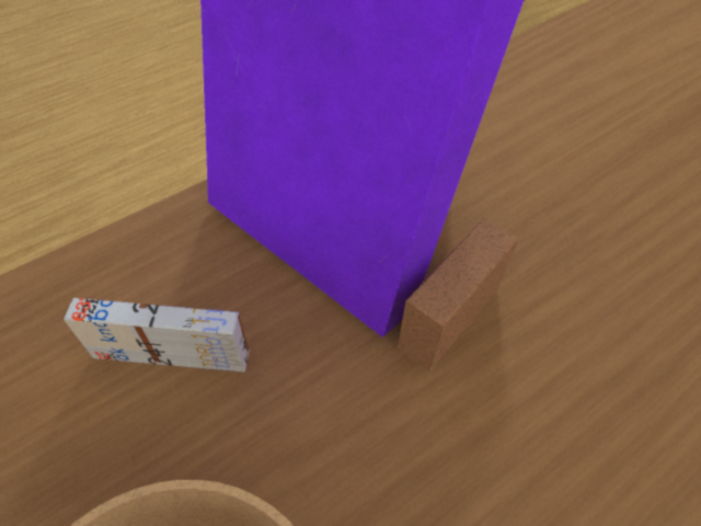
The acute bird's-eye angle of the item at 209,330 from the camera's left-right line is 5°.
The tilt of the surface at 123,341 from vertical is 0°.
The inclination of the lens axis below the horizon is 54°.
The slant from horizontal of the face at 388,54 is 79°.
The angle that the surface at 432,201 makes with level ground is 90°.
